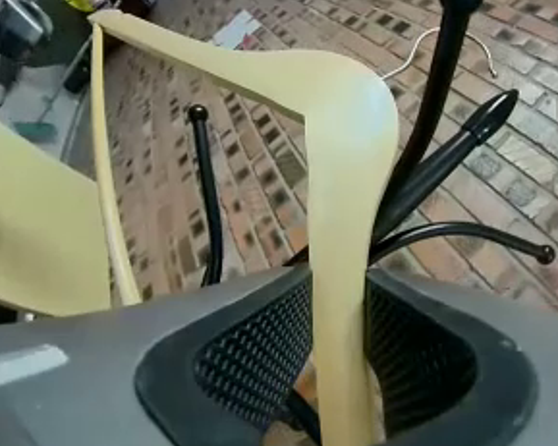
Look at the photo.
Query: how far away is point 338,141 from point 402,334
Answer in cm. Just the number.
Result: 8.0
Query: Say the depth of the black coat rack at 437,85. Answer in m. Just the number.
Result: 0.128
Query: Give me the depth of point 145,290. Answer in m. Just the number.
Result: 0.873
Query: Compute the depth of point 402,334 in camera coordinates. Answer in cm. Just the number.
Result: 9.4
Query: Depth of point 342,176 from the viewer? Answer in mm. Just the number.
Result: 121
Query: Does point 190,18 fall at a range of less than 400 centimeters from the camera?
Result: Yes.
